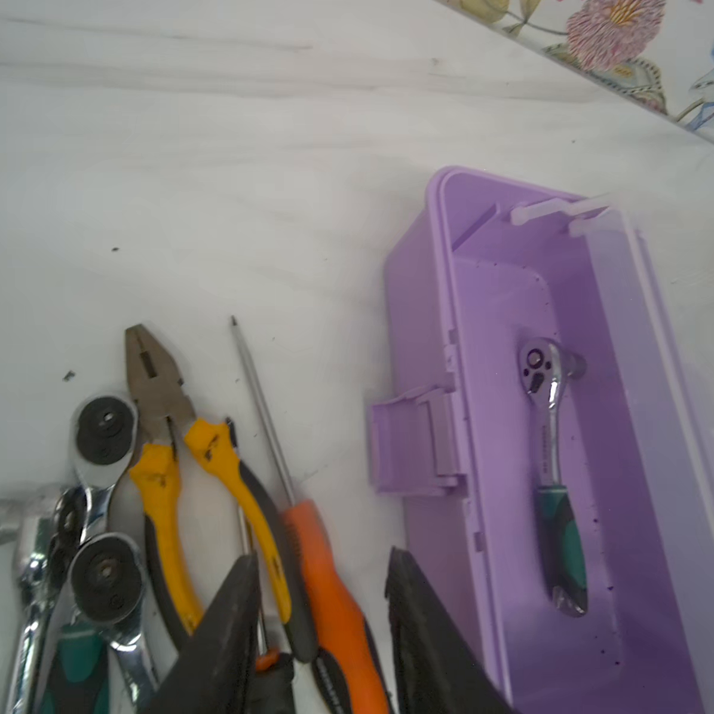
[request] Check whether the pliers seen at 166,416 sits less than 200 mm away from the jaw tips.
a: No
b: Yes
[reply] b
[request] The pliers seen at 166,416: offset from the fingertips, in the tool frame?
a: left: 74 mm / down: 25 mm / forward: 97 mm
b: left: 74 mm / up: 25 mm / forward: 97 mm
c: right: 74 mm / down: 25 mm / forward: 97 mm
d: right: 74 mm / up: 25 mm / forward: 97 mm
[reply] a
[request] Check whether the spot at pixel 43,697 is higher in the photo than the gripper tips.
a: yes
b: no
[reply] b
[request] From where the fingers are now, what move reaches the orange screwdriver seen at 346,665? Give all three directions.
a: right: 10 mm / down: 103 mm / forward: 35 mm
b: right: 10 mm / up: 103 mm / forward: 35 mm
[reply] a
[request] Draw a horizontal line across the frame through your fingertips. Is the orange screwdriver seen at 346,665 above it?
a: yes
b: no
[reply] b
